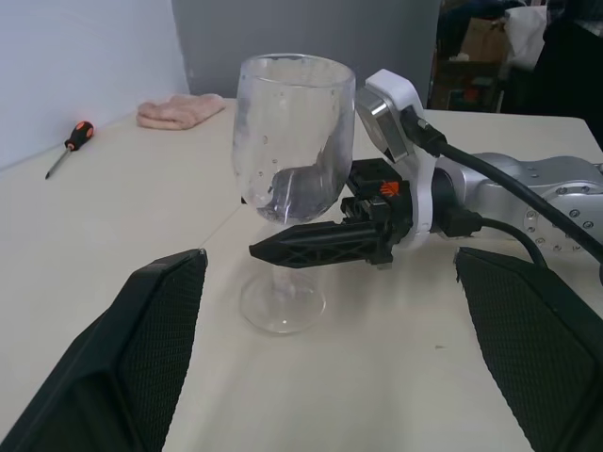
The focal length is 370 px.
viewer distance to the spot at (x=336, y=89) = 7.2 inches
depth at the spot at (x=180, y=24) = 30.6 inches
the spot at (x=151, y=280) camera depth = 2.9 inches
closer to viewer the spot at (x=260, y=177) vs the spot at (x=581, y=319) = the spot at (x=581, y=319)
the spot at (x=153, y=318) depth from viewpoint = 2.7 inches
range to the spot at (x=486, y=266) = 3.4 inches
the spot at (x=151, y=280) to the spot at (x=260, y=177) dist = 5.2 inches
